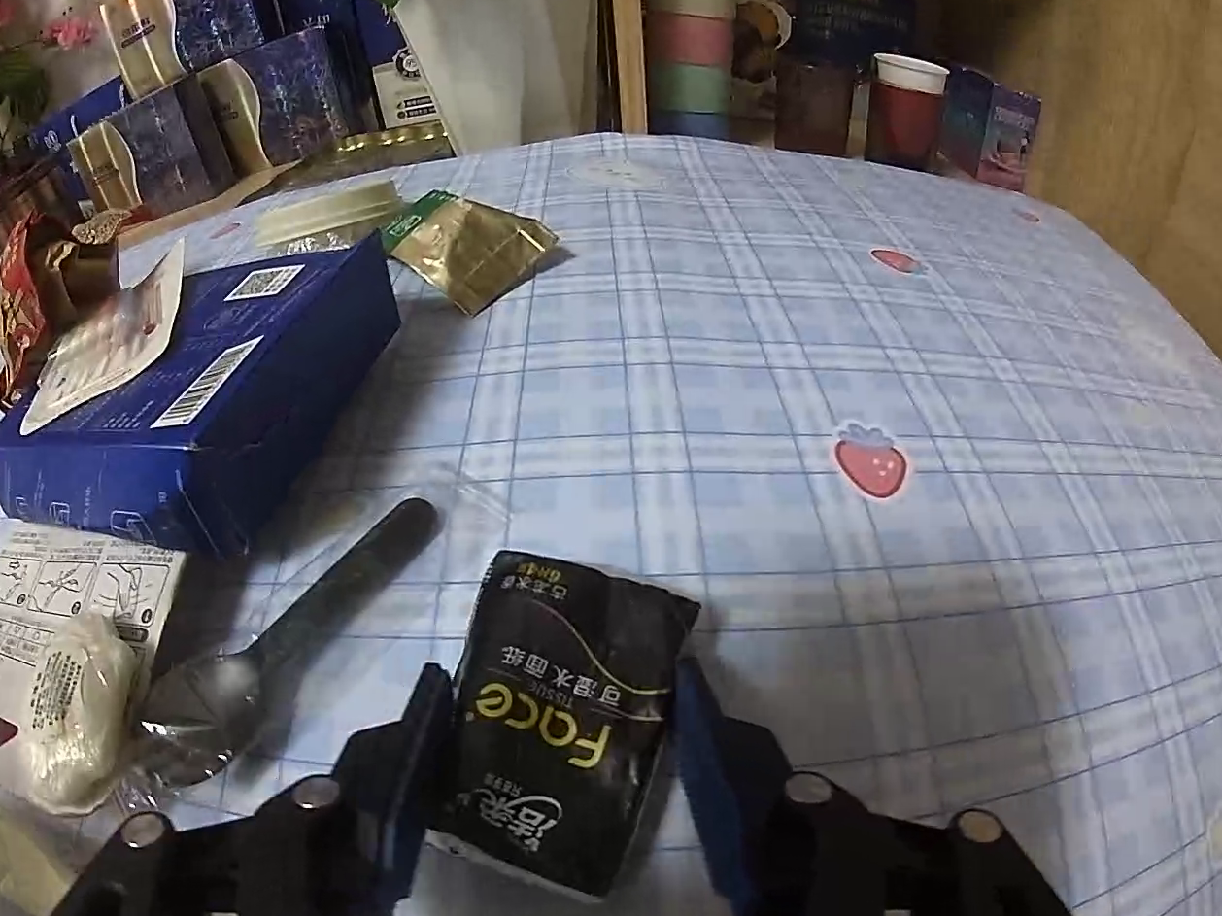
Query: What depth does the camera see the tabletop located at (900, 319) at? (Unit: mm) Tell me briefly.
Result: It's 214 millimetres away.
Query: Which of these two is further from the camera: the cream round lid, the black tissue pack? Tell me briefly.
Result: The cream round lid sits farther back.
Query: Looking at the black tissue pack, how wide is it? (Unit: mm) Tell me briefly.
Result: Roughly 42 millimetres.
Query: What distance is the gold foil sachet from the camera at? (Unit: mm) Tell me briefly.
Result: Roughly 229 millimetres from the viewpoint.
